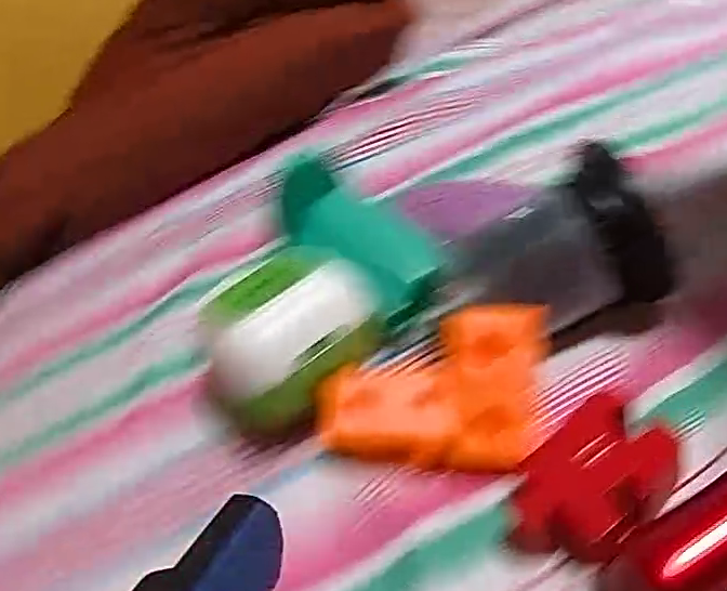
[request] camera to the point at [514, 268] distance pls
[reply] roughly 188 millimetres
[request] Depth order question: does the point at [509, 557] come after the white-green toy at pixel [283, 342] going away from the camera?
[reply] no
[request] How far is it from the point at [587, 159] over to the point at [311, 520]?
[reply] roughly 135 millimetres
